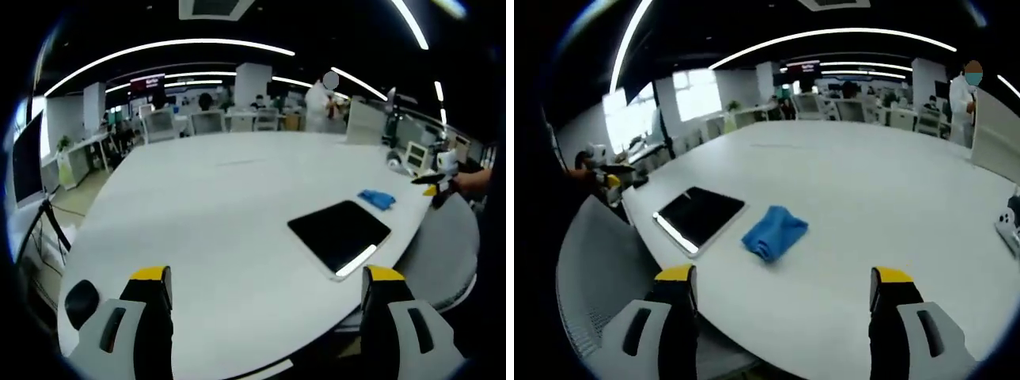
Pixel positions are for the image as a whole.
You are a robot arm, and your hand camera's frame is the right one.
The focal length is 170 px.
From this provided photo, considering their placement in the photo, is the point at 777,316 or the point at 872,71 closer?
the point at 777,316

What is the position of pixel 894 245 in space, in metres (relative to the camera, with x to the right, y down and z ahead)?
(0.181, 0.078, 0.198)

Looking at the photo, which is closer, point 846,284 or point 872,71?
point 846,284

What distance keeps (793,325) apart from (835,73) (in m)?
4.809

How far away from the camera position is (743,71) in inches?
177.14

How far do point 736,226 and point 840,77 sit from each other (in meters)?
4.666

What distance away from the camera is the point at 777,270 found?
0.207 meters

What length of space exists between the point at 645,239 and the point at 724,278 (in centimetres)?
23.9

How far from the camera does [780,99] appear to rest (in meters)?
3.833

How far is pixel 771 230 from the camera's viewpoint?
228 millimetres

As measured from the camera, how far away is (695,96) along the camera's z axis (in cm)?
361.5

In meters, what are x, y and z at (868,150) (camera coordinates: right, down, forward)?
(0.330, -0.150, 0.508)

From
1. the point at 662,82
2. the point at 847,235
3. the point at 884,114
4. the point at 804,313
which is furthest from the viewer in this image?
the point at 662,82

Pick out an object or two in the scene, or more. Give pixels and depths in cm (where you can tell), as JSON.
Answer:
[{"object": "table", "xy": [894, 198], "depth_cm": 28.4}, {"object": "mirror", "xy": [699, 216]}, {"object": "cleaning cloth", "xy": [775, 231], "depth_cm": 22.7}]

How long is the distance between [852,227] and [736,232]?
196 mm

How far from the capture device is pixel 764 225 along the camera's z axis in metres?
0.248

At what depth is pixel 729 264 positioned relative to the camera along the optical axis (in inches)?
8.82

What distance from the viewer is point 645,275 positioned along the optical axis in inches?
7.88
